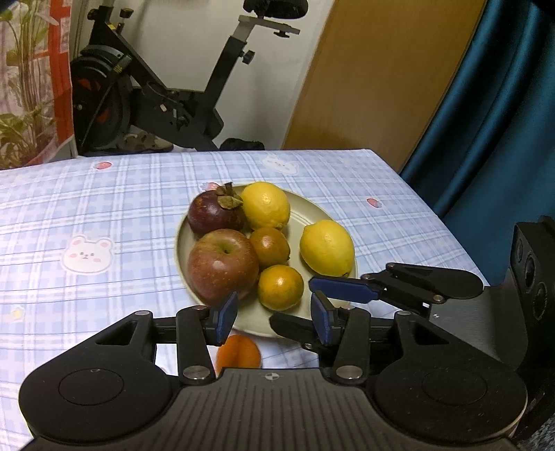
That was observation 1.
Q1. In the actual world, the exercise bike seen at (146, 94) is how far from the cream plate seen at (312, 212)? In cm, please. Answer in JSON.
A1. {"value_cm": 64}

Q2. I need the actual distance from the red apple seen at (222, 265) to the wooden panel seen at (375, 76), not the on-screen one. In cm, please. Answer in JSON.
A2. {"value_cm": 50}

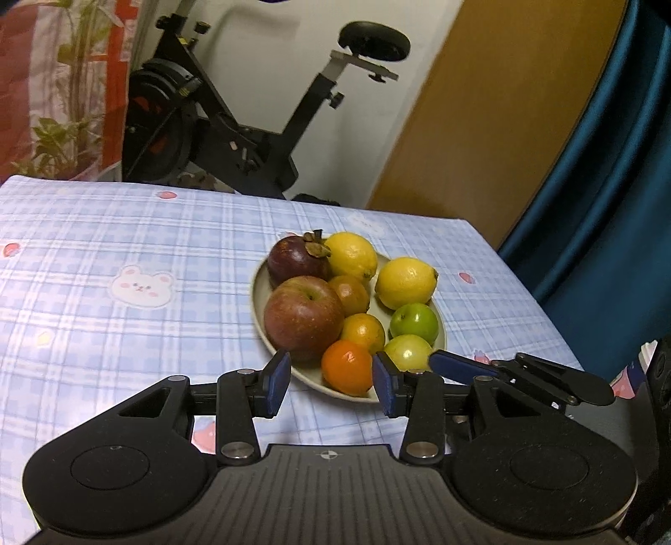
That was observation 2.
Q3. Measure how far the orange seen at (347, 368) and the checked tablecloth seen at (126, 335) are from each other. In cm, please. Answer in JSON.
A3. {"value_cm": 17}

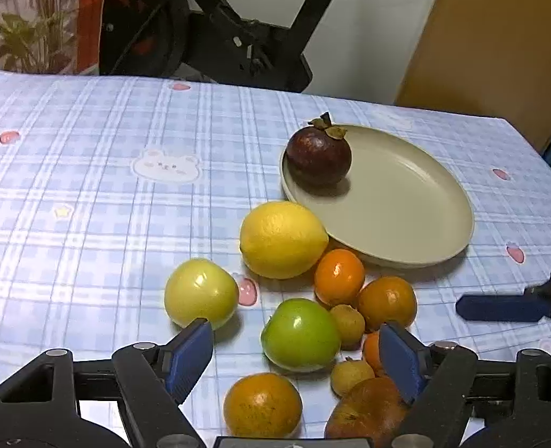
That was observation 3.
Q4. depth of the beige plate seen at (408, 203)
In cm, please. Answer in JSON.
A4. {"value_cm": 37}

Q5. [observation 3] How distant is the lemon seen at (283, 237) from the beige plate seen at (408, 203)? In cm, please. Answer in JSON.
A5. {"value_cm": 17}

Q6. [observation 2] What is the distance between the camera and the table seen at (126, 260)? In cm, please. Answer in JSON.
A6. {"value_cm": 26}

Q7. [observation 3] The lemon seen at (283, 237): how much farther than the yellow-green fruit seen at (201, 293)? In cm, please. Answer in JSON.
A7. {"value_cm": 4}

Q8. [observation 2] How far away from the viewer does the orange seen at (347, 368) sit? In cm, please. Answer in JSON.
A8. {"value_cm": 21}

